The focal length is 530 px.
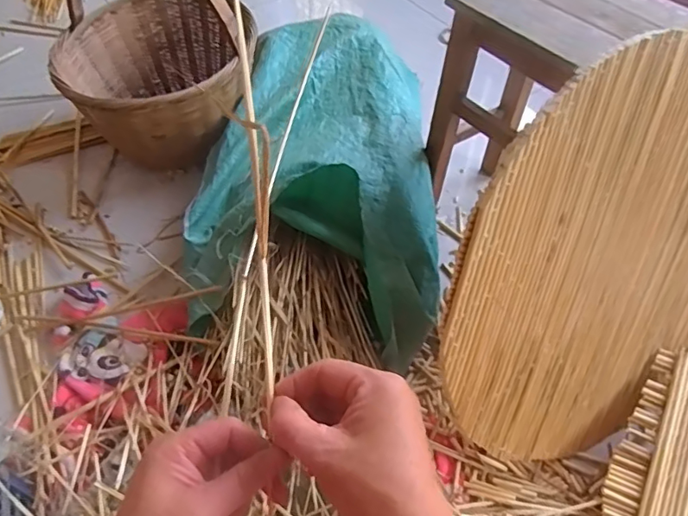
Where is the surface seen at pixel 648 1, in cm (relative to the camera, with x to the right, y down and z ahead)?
(45.6, -38.5, 81.4)

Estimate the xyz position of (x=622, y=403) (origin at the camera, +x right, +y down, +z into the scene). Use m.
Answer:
(0.424, 0.222, 0.818)

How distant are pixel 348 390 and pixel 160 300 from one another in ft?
2.622

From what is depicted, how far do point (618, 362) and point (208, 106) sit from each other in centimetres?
85.0

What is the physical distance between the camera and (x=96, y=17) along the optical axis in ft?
3.808

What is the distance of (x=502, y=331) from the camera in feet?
2.051

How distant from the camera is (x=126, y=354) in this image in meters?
0.887

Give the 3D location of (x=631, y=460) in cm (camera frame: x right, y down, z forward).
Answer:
(40.2, 28.4, 75.2)

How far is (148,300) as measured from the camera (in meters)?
0.996

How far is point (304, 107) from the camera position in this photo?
42.76 inches

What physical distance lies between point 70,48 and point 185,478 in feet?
3.657

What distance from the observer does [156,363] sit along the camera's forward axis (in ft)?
2.862

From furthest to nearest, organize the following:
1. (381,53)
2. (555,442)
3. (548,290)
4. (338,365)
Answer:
(381,53)
(555,442)
(548,290)
(338,365)

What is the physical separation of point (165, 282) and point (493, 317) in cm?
66.5

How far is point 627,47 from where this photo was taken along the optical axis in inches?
21.84

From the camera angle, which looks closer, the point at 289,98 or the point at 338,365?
the point at 338,365

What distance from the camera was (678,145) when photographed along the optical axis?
0.654 metres

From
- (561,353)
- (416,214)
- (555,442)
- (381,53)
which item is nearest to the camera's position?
(561,353)

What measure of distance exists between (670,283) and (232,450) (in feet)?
2.259

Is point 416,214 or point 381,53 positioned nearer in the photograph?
point 416,214

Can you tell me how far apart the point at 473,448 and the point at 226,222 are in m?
0.545

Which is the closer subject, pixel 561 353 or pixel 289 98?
pixel 561 353

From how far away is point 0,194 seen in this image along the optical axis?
1.121 m
